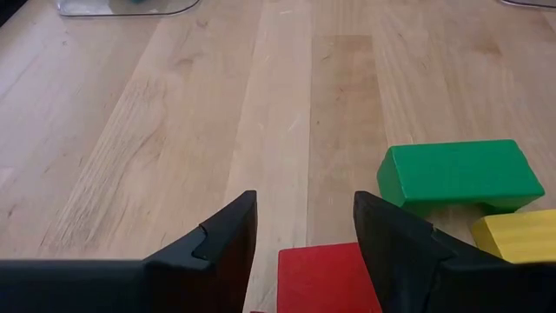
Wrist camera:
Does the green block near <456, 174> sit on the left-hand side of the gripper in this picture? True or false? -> false
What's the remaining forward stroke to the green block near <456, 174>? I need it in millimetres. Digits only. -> 21
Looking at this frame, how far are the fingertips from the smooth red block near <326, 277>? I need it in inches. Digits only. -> 1.4
